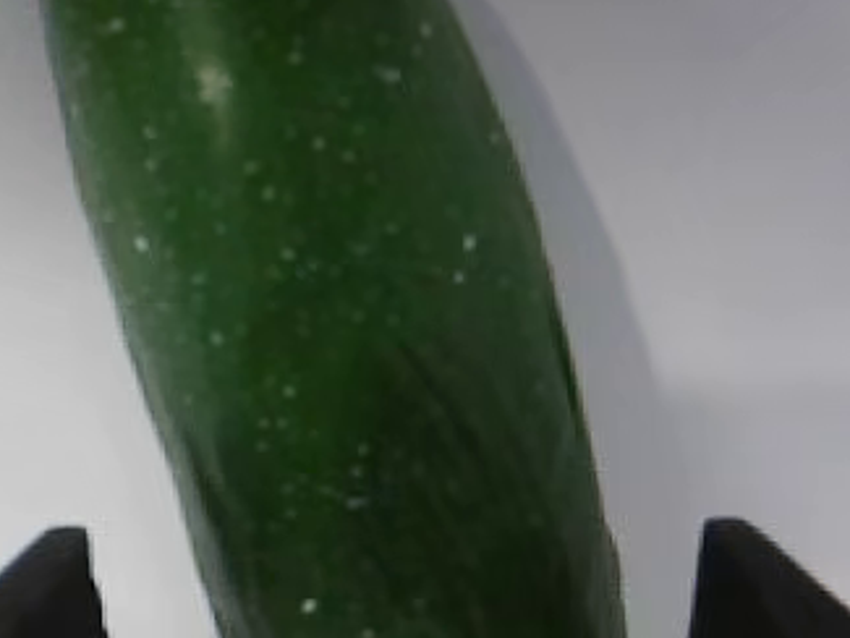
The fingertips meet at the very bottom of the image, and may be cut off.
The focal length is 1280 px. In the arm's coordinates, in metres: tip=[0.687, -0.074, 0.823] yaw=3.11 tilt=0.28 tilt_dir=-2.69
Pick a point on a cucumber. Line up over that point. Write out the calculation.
Cucumber: pixel (351, 443)
Where the gripper would land: (394, 610)
Gap right in the image: about -0.005 m
Gap up in the image: about 0.019 m
Image right, in the arm's axes = (cos(yaw), sin(yaw)) = (cos(3.11), sin(3.11)) = (-1.000, 0.032)
Image up, in the arm's axes = (-sin(yaw), cos(yaw)) = (-0.032, -1.000)
Move = gap right * image right + gap up * image up = -0.005 * (-1.000, 0.032) + 0.019 * (-0.032, -1.000) = (0.004, -0.019) m
New position = tip + move = (0.687, -0.074) + (0.004, -0.019) = (0.691, -0.093) m
Length of the move = sqrt(0.004^2 + (-0.019)^2) = 0.019 m
Lined up already (within 0.02 m)? 0.019 < 0.02, so yes
